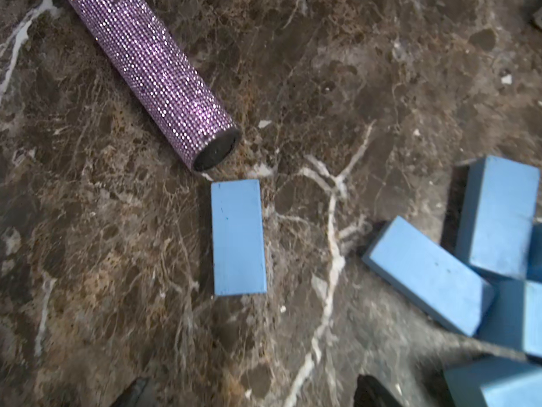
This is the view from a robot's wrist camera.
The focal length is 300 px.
> Measuring horizontal pixel position from the image's left edge, is the narrow light blue block at column 235, row 197 farther from that edge than the long blue brick at column 538, row 319?
no
> To get the long blue brick at column 538, row 319 closer to the gripper, should someone slide it left or right in the camera image?
left
